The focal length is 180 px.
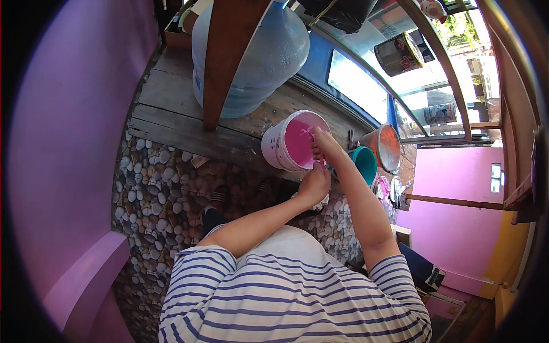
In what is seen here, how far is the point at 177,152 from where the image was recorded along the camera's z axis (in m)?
1.13

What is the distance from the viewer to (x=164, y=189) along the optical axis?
1097mm

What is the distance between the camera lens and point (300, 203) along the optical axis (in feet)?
1.25

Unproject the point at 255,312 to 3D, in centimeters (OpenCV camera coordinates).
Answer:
(-2.8, 17.5, 16.3)

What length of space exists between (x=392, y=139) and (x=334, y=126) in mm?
378

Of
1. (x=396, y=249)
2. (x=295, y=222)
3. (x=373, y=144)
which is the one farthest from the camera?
(x=295, y=222)

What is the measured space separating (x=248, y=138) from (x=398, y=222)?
2.65 meters

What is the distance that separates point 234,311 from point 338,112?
86.8cm

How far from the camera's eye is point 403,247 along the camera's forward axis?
1.51 meters

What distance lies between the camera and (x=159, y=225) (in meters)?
1.10

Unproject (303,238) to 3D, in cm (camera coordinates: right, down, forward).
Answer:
(5.9, 16.0, 39.3)

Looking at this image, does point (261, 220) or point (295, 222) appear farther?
point (295, 222)

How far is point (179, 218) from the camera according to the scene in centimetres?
118.2

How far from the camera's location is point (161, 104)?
1.572 feet

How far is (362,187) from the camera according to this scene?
0.37 metres

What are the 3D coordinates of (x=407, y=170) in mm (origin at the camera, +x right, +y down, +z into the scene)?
(1050, 1, 1142)

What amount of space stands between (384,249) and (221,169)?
1.18 m

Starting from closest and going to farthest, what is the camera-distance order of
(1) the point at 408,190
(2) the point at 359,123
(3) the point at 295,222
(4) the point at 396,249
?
(4) the point at 396,249
(2) the point at 359,123
(1) the point at 408,190
(3) the point at 295,222

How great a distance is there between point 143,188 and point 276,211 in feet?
3.98

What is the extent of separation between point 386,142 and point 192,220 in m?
1.43

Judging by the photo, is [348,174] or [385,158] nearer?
[348,174]

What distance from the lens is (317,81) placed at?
70.7 cm

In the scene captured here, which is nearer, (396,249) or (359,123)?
(396,249)
